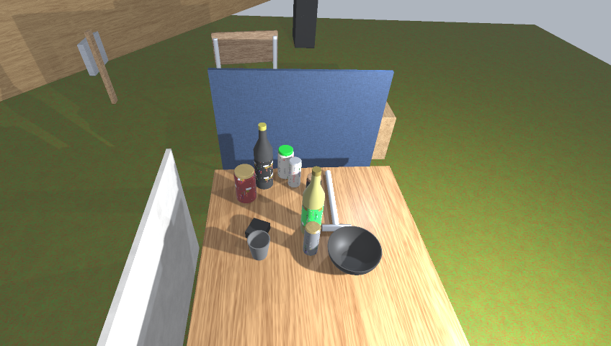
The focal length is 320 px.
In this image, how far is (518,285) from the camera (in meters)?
1.762

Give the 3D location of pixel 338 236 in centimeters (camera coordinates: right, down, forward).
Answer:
(11.7, 22.5, 114.0)

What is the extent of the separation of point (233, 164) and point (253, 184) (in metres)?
0.543

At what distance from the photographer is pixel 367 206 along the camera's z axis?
1.314 metres

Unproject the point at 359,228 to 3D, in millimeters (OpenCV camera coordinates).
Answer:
(192, 199, 1139)

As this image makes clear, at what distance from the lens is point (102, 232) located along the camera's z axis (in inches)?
73.05

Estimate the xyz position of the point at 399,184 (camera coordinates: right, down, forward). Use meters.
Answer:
(0.681, 0.081, 2.310)

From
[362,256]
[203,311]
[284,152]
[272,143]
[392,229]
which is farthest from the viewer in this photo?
[272,143]

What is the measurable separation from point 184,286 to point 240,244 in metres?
0.546

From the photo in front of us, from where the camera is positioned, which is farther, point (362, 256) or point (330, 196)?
point (330, 196)

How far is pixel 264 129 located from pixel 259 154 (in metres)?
0.106

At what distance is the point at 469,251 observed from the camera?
191.1 cm

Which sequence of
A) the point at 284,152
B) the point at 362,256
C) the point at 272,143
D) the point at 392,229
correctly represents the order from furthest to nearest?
the point at 272,143, the point at 284,152, the point at 392,229, the point at 362,256

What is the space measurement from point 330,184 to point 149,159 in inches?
62.98

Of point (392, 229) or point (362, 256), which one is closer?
point (362, 256)

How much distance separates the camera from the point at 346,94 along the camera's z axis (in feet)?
4.983

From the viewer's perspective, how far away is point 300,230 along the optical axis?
120.2 cm

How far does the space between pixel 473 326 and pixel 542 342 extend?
32.2 centimetres

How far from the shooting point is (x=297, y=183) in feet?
4.439

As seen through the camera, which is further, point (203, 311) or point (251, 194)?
point (251, 194)

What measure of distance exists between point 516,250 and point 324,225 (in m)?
1.446

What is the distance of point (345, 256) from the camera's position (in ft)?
3.690

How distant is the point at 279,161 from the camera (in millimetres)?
1345
